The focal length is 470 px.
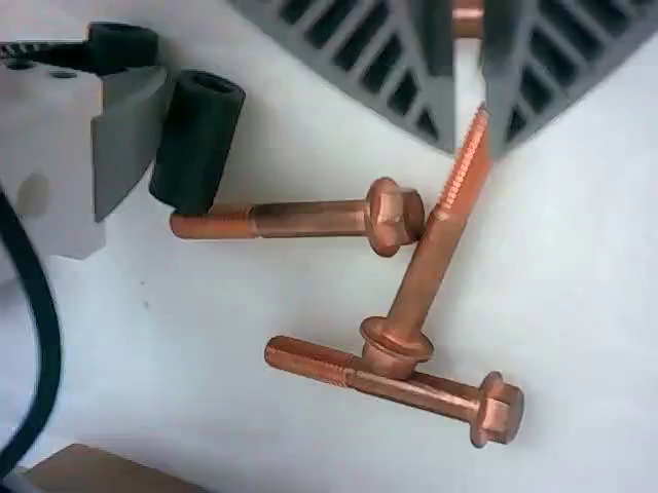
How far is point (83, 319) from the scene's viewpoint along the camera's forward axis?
20.2cm

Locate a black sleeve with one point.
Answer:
[196,135]
